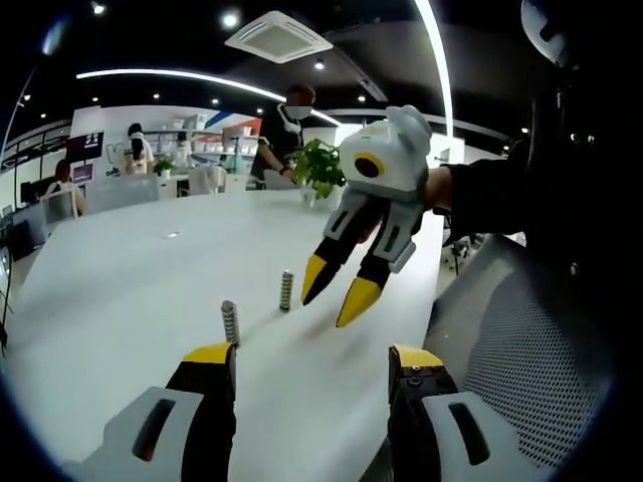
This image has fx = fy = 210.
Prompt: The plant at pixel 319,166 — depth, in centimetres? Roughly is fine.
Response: ~88 centimetres

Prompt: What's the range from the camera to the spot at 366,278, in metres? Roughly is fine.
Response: ~0.18 metres

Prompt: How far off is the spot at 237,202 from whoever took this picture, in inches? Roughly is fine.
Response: ~38 inches

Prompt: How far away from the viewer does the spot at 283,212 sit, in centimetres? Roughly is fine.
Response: ~85 centimetres

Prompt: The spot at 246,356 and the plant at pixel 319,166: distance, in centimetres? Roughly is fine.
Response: ~84 centimetres

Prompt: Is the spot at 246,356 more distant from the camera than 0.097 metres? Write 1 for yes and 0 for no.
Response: 1

